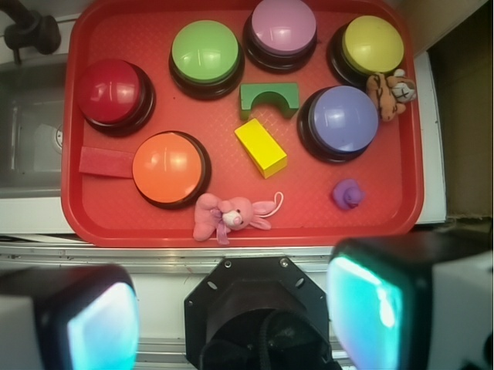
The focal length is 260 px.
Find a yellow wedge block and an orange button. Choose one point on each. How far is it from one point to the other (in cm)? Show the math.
Yellow wedge block: at (261, 146), depth ≈ 27.6 cm
Orange button: at (169, 167), depth ≈ 25.7 cm
Difference in the image plane ≈ 9.8 cm
Depth difference = 27.6 - 25.7 = 1.9 cm
Distance = √(difference in the image plane² + depth difference²) = √(9.8² + 1.9²) = 10.0 cm
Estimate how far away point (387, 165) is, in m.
0.294
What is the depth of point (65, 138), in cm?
27.8
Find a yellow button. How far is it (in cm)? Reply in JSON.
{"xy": [373, 45], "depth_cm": 26.8}
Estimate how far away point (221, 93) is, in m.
0.284
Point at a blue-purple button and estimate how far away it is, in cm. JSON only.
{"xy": [341, 120], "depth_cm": 26.2}
